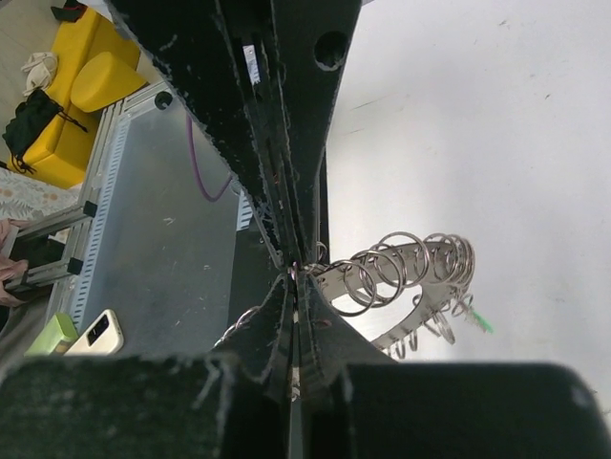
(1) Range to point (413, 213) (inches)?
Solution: The camera is 18.9 inches from point (413, 213).
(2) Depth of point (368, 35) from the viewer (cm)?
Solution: It's about 63.8 centimeters away.
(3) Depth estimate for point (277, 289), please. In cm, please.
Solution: Its depth is about 12.6 centimeters.
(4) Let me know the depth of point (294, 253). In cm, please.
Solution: About 13.6 centimeters.
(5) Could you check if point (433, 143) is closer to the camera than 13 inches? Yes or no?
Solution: No.
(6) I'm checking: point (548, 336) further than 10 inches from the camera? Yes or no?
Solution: Yes.
